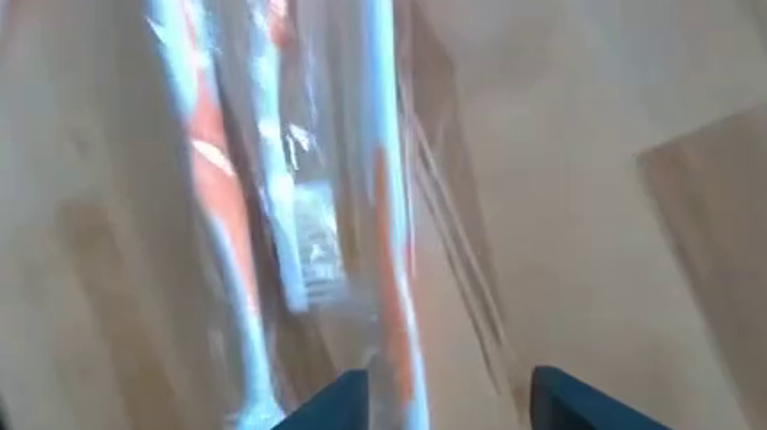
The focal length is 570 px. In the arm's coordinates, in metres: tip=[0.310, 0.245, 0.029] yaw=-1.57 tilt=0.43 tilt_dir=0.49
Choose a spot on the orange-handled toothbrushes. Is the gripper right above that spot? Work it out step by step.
Orange-handled toothbrushes: at (392, 308)
Going straight down, the gripper lands at: (475, 366)
Error right in the image ≈ -0.020 m
Error up in the image ≈ 0.014 m
Image right, in the arm's axes = (cos(yaw), sin(yaw)) = (cos(-1.57), sin(-1.57)) = (0.001, -1.000)
Image up, in the arm's axes = (-sin(yaw), cos(yaw)) = (1.000, 0.001)
Move = error right × image right + error up × image up = -0.020 × (0.001, -1.000) + 0.014 × (1.000, 0.001) = (0.014, 0.020) m
New position = tip + move = (0.310, 0.245) + (0.014, 0.020) = (0.324, 0.265) m
Length of the move = √(0.014² + 0.020²) = 0.024 m
Lined up (within 0.02 m)? 0.024 ≥ 0.02, so no
